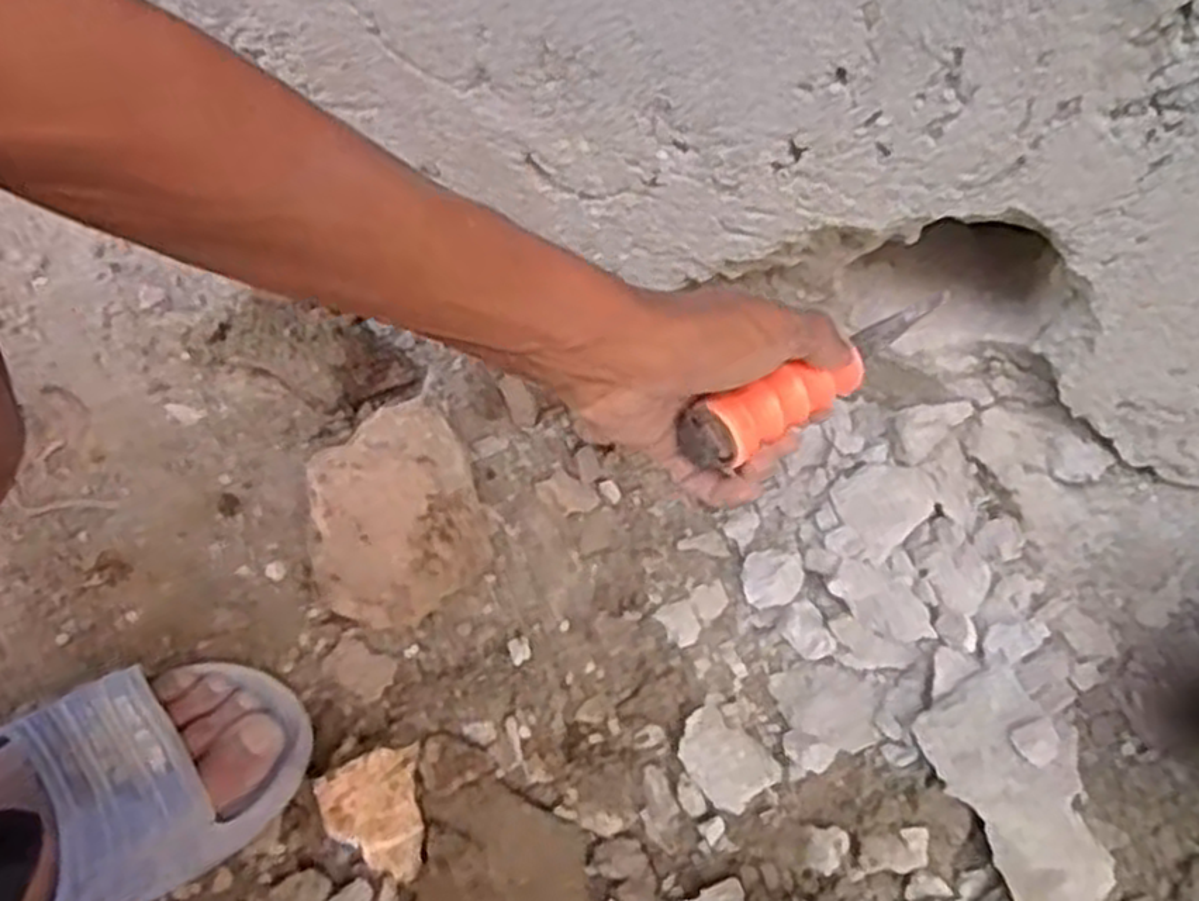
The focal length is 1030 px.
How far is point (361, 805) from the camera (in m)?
0.521
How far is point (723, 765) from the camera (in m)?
0.539
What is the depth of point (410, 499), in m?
0.562
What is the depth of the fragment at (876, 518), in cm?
62.6
